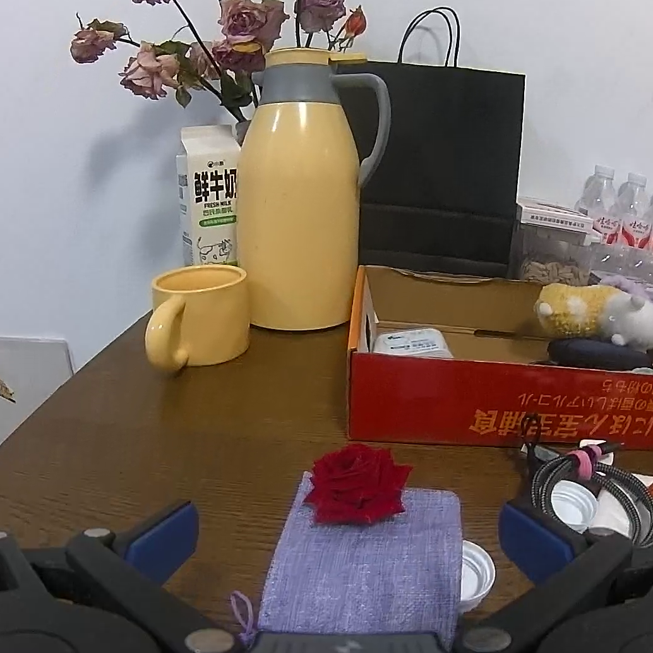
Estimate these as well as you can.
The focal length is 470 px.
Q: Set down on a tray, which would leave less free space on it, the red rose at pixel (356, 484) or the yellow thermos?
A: The yellow thermos.
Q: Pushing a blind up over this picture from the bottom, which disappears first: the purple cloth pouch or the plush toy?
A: The purple cloth pouch.
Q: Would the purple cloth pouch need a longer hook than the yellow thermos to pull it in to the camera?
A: No.
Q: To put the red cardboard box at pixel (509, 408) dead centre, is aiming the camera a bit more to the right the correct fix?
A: Yes.
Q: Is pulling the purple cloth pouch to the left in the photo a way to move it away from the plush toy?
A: Yes.
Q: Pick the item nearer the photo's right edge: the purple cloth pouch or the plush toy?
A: The plush toy.
